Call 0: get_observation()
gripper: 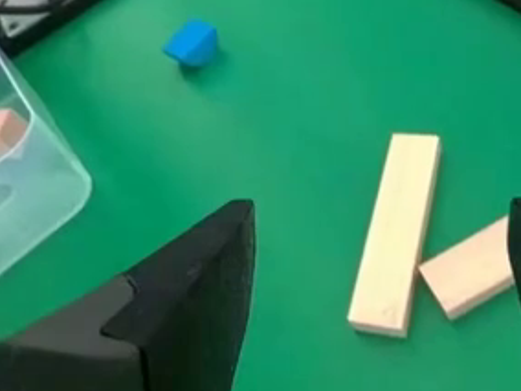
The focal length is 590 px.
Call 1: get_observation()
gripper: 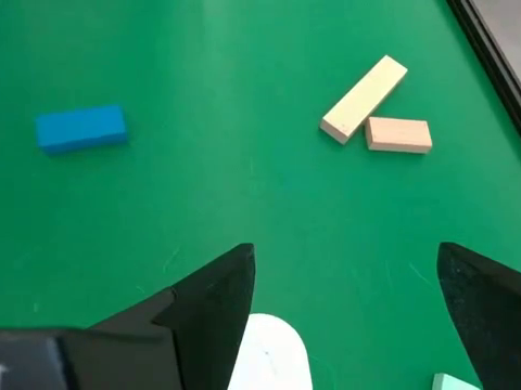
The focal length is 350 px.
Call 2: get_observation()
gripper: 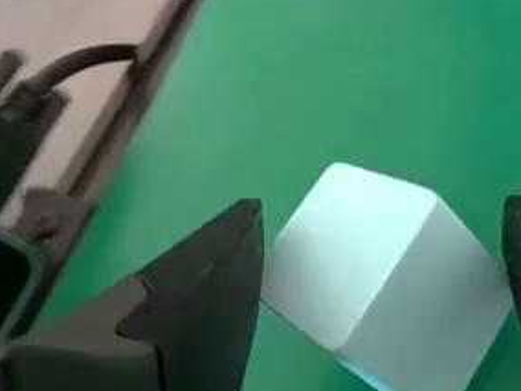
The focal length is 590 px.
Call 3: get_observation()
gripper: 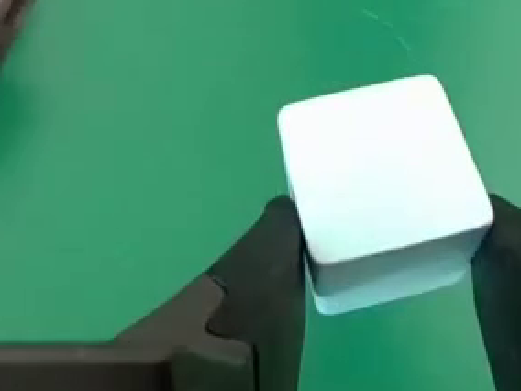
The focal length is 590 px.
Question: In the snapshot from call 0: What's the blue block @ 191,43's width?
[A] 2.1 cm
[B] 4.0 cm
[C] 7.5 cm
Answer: B

